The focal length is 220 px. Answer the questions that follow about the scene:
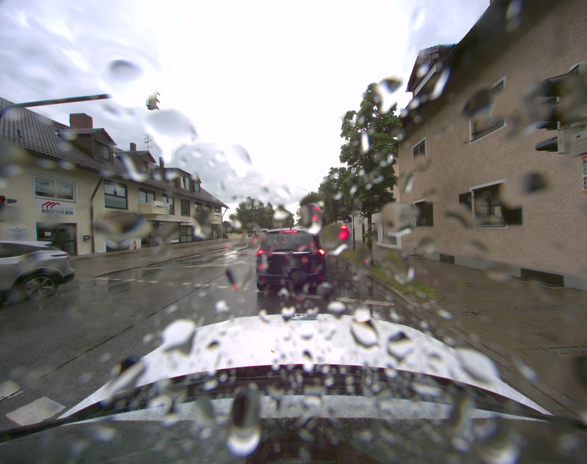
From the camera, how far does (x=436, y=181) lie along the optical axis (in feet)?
31.8

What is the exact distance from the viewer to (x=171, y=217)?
25.1 m

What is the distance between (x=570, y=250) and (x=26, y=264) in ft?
41.6

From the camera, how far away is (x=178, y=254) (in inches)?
657

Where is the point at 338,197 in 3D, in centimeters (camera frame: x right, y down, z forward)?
(289, -233, 1568)

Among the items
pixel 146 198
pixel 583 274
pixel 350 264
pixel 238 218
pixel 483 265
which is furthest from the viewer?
pixel 238 218

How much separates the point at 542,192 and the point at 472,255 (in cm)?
297

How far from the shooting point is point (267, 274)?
5.12m

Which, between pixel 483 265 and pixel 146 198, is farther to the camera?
pixel 146 198

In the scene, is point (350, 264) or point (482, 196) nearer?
point (482, 196)

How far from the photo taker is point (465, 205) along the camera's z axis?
7903 millimetres

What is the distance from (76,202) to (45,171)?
7.63 ft

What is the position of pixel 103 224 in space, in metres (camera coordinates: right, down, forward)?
(-14.56, -0.44, 16.49)

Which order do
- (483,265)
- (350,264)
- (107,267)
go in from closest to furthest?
1. (483,265)
2. (350,264)
3. (107,267)

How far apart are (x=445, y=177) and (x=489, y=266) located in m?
3.87

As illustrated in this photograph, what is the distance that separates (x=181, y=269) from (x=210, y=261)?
2637 mm

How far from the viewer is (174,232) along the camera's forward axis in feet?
85.9

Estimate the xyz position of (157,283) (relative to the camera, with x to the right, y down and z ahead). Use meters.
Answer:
(-4.53, 1.69, 7.10)

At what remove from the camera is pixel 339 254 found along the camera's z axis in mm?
13129

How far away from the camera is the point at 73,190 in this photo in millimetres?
14550

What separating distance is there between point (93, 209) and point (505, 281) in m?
22.6

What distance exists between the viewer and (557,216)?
5023 millimetres
